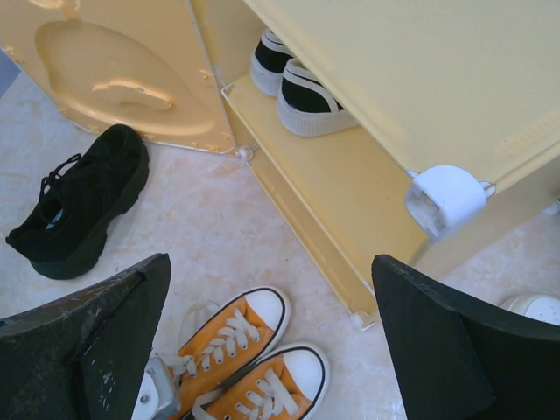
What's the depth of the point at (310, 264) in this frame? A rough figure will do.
~52 cm
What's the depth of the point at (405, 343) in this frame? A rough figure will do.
~11 cm
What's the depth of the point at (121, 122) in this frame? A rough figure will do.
~61 cm
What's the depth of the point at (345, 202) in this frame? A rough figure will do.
~37 cm
